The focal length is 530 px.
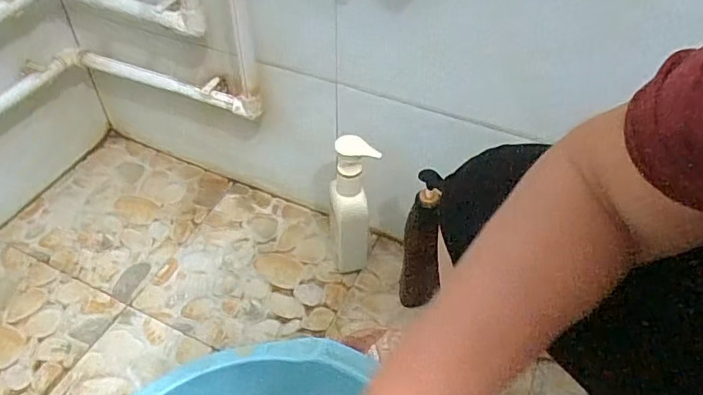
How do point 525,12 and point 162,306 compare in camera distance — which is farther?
point 162,306

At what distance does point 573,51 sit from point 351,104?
0.952ft

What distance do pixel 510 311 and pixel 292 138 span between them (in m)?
0.578

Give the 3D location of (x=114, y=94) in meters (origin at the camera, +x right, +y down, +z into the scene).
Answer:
(-0.426, -0.185, 0.952)

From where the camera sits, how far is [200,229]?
90.0 cm

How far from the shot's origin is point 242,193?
953mm

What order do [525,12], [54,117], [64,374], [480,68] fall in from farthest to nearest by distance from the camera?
[54,117], [64,374], [480,68], [525,12]

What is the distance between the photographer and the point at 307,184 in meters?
0.894

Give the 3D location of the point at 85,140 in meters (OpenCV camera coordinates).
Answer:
(-0.498, -0.106, 0.989)

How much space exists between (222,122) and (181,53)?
130 millimetres

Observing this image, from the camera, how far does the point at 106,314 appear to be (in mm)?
795

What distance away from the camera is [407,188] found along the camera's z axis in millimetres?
791

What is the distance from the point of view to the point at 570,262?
301 millimetres

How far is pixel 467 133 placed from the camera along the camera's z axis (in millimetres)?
691

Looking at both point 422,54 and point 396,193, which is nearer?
point 422,54

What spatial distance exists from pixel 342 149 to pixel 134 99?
0.466 metres

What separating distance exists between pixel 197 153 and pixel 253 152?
15.1 cm

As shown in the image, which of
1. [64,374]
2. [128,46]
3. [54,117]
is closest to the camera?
[64,374]

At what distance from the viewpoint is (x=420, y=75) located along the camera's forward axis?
66.1 centimetres

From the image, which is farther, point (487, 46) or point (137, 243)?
point (137, 243)

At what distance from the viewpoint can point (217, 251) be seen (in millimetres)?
869

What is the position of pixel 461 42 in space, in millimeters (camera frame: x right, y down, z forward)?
(127, -178, 608)

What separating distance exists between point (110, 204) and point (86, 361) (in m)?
0.290
